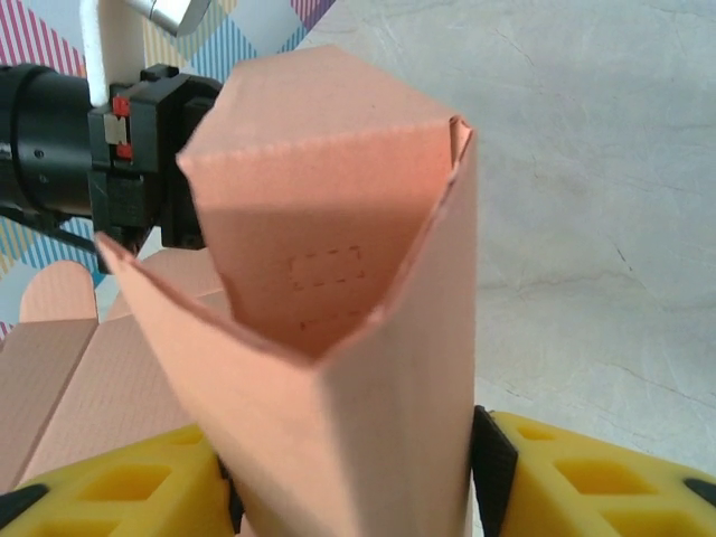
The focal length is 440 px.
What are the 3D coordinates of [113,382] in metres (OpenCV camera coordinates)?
(-0.099, 0.046, 0.180)

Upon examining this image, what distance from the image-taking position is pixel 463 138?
0.060m

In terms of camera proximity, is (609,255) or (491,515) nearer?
(491,515)

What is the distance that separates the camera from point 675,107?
1.031 feet

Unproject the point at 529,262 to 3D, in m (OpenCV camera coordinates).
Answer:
(0.127, -0.006, 0.315)

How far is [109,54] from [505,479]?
17.5 cm

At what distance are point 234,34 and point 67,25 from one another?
208mm

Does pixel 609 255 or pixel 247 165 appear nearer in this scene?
pixel 247 165

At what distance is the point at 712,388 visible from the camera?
0.768 ft

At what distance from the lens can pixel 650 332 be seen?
25.9 centimetres

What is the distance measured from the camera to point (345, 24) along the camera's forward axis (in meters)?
0.589

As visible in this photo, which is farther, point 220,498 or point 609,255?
point 609,255

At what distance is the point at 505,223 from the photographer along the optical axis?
33.9 cm

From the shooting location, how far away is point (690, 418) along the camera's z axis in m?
0.233

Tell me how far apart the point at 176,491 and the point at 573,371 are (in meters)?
0.266

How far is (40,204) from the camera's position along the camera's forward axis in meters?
0.176

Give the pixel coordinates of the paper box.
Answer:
(335, 336)

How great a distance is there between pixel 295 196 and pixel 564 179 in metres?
0.322
